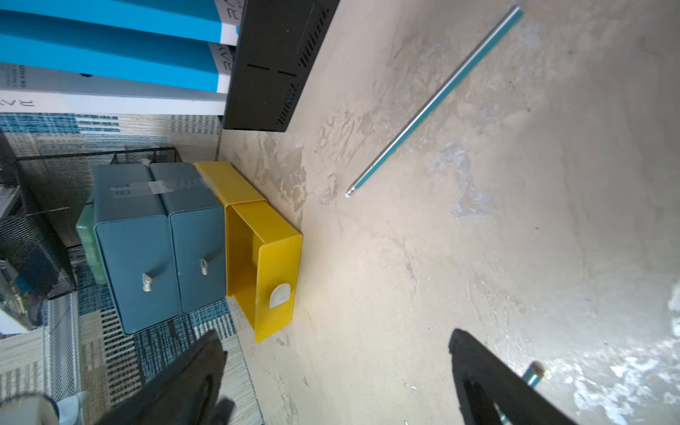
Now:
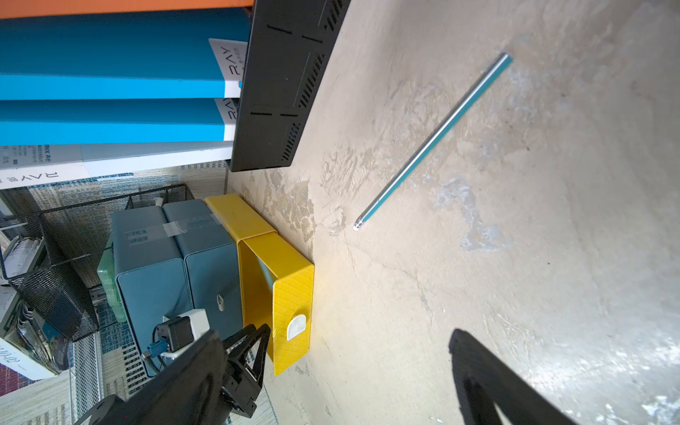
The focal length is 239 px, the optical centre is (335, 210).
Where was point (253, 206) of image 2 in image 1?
[244, 175]
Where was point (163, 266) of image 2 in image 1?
[146, 222]
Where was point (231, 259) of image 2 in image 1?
[218, 223]
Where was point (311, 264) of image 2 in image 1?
[300, 233]
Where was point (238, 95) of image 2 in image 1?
[235, 42]
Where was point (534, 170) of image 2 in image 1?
[532, 132]
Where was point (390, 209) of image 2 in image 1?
[383, 175]
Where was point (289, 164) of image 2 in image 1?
[284, 129]
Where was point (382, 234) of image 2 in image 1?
[373, 202]
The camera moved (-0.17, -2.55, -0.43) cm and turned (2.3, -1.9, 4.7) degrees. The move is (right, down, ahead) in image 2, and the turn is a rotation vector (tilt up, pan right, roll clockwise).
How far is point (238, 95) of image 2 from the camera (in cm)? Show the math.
In image 1: (235, 42)
Lens distortion: small, but non-square pixels can throw off triangulation
Estimated depth ≈ 25.6 cm
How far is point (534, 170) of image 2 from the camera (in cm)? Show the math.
In image 1: (532, 132)
Lens distortion: small
With the camera's turn undone = (532, 132) rotated by (-2.3, 1.9, -4.7) degrees = (536, 124)
Parallax in y = 124 - 170 = -46 px
Pixels from centre = 124 - 210 = -86 px
Depth = (focal length * move down - pixels from centre * move ahead) / parallax = (239 * (-2.55) - (-86) * (-0.43)) / (-46) = (-609.45 - 36.98) / (-46) = -646.43 / (-46) = 14.1 cm
